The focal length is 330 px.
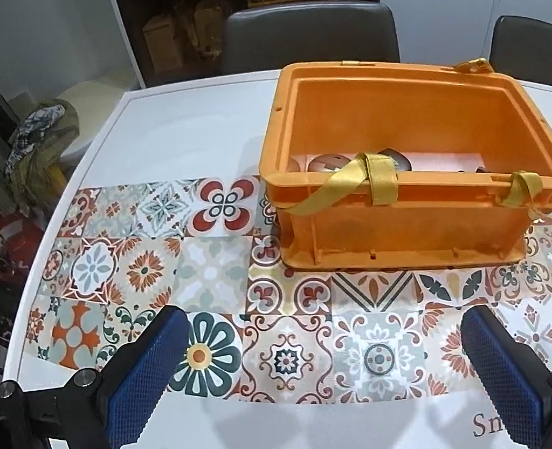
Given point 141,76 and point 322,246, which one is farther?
point 141,76

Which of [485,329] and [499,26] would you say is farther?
[499,26]

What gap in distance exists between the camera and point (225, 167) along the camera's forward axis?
48.1cm

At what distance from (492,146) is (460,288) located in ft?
0.663

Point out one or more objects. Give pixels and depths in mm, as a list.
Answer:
- orange plastic crate (410, 219): 283 mm

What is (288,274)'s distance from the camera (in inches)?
14.43

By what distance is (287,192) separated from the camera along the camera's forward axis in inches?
10.21

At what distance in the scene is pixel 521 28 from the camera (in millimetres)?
479

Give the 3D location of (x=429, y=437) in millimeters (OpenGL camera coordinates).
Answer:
(135, -204, -240)

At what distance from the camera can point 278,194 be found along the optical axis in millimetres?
263

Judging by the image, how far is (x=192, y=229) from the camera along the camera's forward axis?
1.388 feet

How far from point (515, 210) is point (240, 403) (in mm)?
322

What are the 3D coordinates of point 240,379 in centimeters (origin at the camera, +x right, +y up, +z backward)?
(-3.9, -15.4, -30.6)

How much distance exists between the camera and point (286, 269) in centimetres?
37.1

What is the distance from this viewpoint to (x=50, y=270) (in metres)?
0.420

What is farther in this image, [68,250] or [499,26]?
[499,26]

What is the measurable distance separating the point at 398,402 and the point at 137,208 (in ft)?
1.377

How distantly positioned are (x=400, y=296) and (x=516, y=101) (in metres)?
0.271
